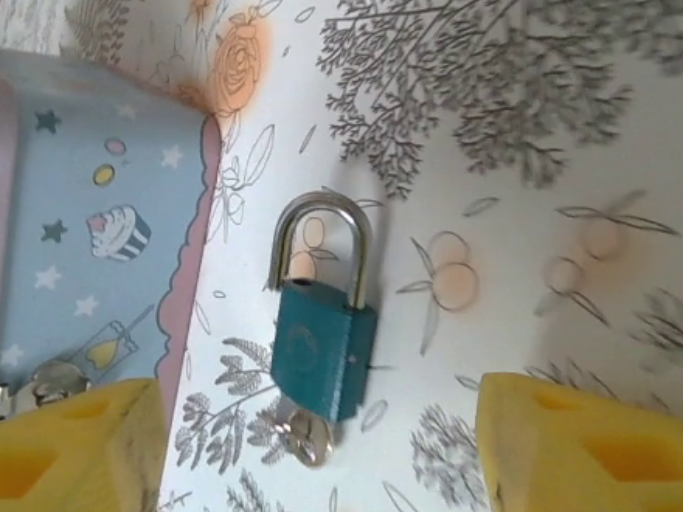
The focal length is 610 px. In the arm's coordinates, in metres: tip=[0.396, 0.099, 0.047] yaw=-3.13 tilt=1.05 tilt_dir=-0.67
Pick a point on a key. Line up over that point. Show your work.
Key: pixel (303, 435)
Where the gripper would land: (461, 377)
Gap right in the image ≈ -0.040 m
Gap up in the image ≈ -0.018 m
Image right, in the arm's axes = (cos(yaw), sin(yaw)) = (cos(-3.13), sin(-3.13)) = (-1.000, -0.012)
Image up, in the arm's axes = (-sin(yaw), cos(yaw)) = (0.012, -1.000)
Move = gap right * image right + gap up * image up = -0.040 * (-1.000, -0.012) + (-0.018) * (0.012, -1.000) = (0.040, 0.018) m
Goal = tip + move = (0.396, 0.099) + (0.040, 0.018) = (0.436, 0.117) m
Length of the move = sqrt(0.040^2 + 0.018^2) = 0.044 m
Lined up before the move (within 0.02 m)? 0.044 >= 0.02, so no
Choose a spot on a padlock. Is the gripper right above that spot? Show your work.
Padlock: pixel (325, 345)
Where the gripper would land: (461, 377)
Gap right in the image ≈ -0.029 m
Gap up in the image ≈ 0.003 m
Image right, in the arm's axes = (cos(yaw), sin(yaw)) = (cos(-3.13), sin(-3.13)) = (-1.000, -0.012)
Image up, in the arm's axes = (-sin(yaw), cos(yaw)) = (0.012, -1.000)
Move = gap right * image right + gap up * image up = -0.029 * (-1.000, -0.012) + 0.003 * (0.012, -1.000) = (0.029, -0.003) m
Goal = tip + move = (0.396, 0.099) + (0.029, -0.003) = (0.425, 0.096) m
Length of the move = sqrt(0.029^2 + (-0.003)^2) = 0.029 m
Lined up (within 0.02 m)? 0.029 >= 0.02, so no
